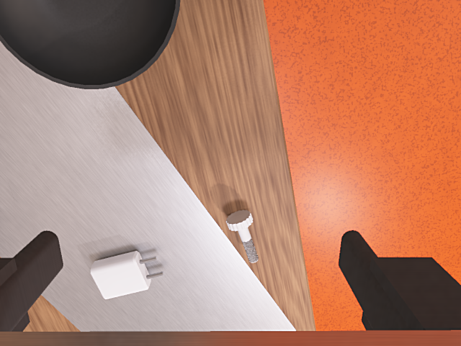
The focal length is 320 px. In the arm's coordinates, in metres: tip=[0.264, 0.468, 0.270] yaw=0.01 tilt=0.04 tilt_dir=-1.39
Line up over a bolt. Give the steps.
Bolt: at (241, 225)
Where the gripper would land: (215, 130)
Gap right in the picture ≈ 0.022 m
Gap up in the picture ≈ -0.080 m
Picture right, in the arm's axes = (cos(yaw), sin(yaw)) = (cos(0.01), sin(0.01)) = (1.000, 0.010)
Picture up, in the arm's axes = (-sin(yaw), cos(yaw)) = (-0.010, 1.000)
Move = gap right × picture right + gap up × picture up = 0.022 × (1.000, 0.010) + (-0.080) × (-0.010, 1.000) = (0.023, -0.080) m
Target = tip + move = (0.264, 0.468) + (0.023, -0.080) = (0.287, 0.388) m
Length of the move = √(0.023² + (-0.080)²) = 0.083 m
Lined up already (within 0.02 m)? 0.083 ≥ 0.02, so no
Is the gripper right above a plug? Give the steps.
Plug: at (122, 274)
Where the gripper would land: (215, 130)
Gap right in the picture ≈ -0.091 m
Gap up in the picture ≈ -0.137 m
Picture right, in the arm's axes = (cos(yaw), sin(yaw)) = (cos(0.01), sin(0.01)) = (1.000, 0.010)
Picture up, in the arm's axes = (-sin(yaw), cos(yaw)) = (-0.010, 1.000)
Move = gap right × picture right + gap up × picture up = -0.091 × (1.000, 0.010) + (-0.137) × (-0.010, 1.000) = (-0.090, -0.138) m
Target = tip + move = (0.264, 0.468) + (-0.090, -0.138) = (0.174, 0.330) m
Length of the move = √((-0.090)² + (-0.138)²) = 0.165 m
Lined up (within 0.02 m)? 0.165 ≥ 0.02, so no
